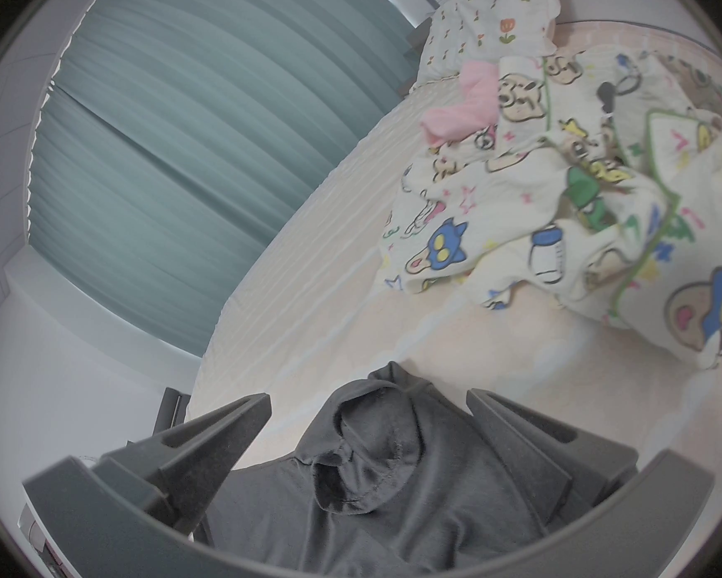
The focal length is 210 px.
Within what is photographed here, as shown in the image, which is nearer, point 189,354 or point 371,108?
point 371,108

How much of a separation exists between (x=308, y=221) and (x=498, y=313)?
2.114 ft

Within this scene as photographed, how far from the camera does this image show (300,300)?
0.387 m

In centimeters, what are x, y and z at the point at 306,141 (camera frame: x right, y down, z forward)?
(-31.7, -84.6, 106.8)

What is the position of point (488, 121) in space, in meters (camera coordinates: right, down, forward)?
(0.100, -0.131, 0.126)

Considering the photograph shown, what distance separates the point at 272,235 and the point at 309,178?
1.516 feet

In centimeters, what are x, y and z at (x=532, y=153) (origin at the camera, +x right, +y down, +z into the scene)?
(10.2, -8.0, 9.3)

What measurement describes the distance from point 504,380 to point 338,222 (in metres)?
0.421

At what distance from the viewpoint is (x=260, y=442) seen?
0.822ft

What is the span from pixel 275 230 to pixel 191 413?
1.160m

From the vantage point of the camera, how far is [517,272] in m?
0.109

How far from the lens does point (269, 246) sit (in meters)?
1.035

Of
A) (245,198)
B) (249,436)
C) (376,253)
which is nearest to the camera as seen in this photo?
(249,436)

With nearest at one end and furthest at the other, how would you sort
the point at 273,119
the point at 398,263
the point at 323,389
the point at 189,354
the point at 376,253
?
the point at 398,263, the point at 323,389, the point at 376,253, the point at 273,119, the point at 189,354

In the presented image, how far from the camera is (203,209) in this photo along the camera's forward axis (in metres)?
1.165

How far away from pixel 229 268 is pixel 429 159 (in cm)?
168.0

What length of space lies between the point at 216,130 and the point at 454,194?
4.696 feet

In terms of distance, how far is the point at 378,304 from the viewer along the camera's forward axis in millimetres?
226

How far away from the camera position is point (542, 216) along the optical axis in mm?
91

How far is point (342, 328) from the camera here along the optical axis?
0.832 feet

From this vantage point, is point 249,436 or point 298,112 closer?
point 249,436

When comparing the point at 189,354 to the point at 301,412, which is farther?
the point at 189,354

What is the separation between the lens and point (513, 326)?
4.80 inches
